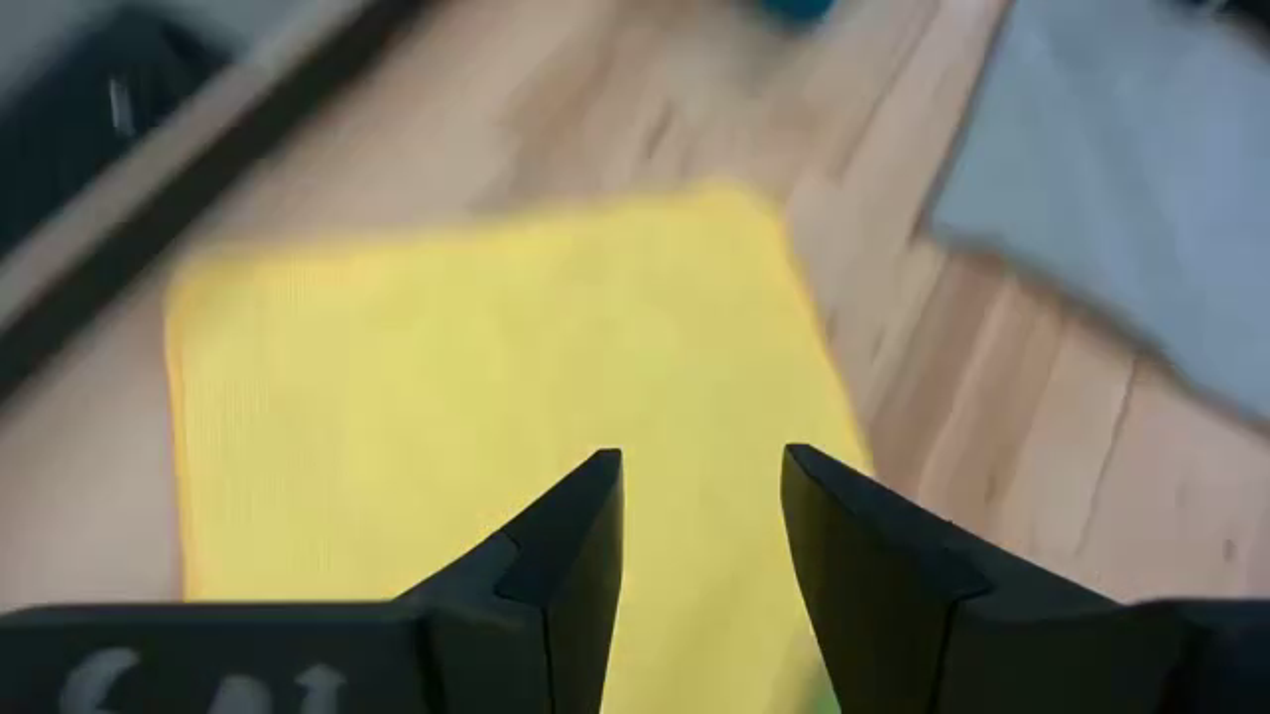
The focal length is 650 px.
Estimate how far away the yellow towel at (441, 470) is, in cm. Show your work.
Real size ≈ 30.5 cm
Endpoints: (182, 490), (860, 440)
Apparent size = √((860 - 182)² + (490 - 440)²) = 680 px
Depth = focal length · real size / apparent size = 650 · 30.5 / 680 = 29.2 cm
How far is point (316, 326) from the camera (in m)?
0.293
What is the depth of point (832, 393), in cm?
32.7
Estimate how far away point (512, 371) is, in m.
0.302
